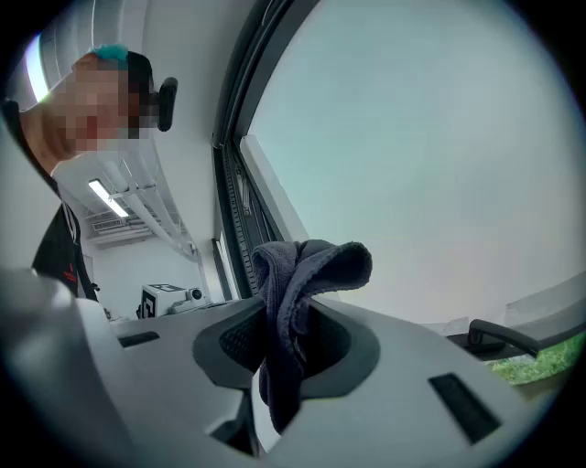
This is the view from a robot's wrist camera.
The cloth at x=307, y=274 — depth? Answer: 8 centimetres
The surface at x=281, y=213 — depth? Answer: 43 centimetres
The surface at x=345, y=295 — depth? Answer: 33 centimetres
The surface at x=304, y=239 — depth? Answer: 39 centimetres
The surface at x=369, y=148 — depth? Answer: 19 centimetres
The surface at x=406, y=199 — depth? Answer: 17 centimetres
